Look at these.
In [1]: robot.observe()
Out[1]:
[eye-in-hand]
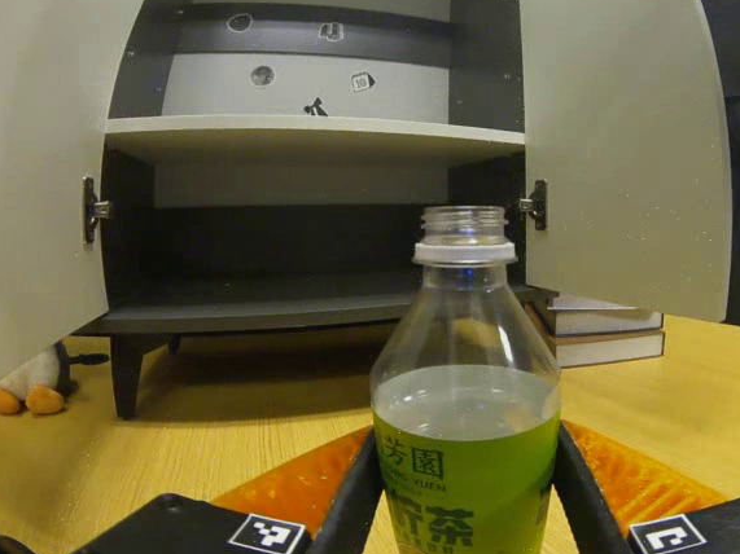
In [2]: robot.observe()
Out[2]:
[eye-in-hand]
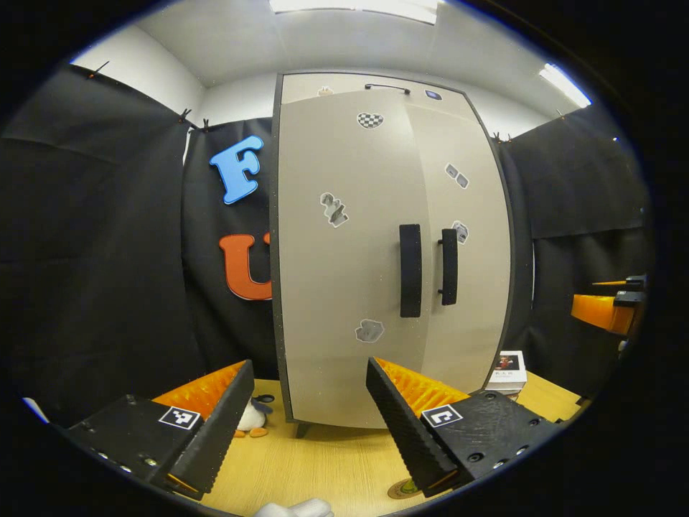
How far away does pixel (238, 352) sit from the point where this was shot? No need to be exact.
About 96 cm from the camera.
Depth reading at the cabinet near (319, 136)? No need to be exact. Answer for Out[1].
Around 39 cm.
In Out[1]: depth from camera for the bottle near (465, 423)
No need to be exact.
Close to 10 cm.
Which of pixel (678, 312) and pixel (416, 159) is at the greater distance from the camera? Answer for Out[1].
pixel (416, 159)
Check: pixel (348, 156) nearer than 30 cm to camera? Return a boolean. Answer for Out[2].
False
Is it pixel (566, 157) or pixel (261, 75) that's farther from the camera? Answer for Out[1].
Pixel (261, 75) is farther.
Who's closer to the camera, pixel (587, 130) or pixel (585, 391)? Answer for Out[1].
Pixel (587, 130), I think.
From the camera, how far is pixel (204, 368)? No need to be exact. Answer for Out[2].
Its depth is about 90 cm.
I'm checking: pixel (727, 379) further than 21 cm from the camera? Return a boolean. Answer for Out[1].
True
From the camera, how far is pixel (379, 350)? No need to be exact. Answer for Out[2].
Maybe 37 cm.
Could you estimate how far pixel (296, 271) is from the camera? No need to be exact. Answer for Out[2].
Around 38 cm.
